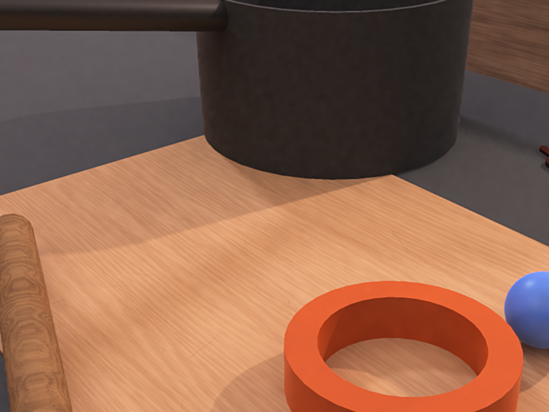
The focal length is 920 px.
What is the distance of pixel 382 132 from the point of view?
60.9cm

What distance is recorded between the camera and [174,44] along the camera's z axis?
904 millimetres

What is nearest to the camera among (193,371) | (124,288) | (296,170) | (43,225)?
(193,371)

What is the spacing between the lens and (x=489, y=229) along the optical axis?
556 millimetres

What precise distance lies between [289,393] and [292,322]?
0.118 ft

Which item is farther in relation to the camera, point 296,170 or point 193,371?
point 296,170

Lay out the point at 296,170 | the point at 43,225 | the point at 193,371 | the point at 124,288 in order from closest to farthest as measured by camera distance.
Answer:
1. the point at 193,371
2. the point at 124,288
3. the point at 43,225
4. the point at 296,170

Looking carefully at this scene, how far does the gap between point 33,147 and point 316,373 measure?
14.30 inches

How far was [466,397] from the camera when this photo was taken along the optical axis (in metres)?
0.378

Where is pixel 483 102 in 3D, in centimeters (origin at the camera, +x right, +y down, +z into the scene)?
(17.1, -8.5, 75.4)

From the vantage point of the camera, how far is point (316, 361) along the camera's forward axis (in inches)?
15.77

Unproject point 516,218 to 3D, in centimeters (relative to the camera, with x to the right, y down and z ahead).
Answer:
(15.0, 0.8, 57.2)

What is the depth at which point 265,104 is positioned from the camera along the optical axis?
1.996 feet

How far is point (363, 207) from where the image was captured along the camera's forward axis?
58.4cm

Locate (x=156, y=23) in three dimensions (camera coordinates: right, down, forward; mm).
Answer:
(-73, -113, 567)

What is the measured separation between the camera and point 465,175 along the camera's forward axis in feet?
2.065

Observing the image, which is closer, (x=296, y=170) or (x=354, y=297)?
(x=354, y=297)

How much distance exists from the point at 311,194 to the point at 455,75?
0.133 metres

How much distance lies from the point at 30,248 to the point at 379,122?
0.791 ft

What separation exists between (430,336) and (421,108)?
0.691 feet

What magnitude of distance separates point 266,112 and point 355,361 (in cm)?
22.3

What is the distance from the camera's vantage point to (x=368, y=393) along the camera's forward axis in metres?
0.381
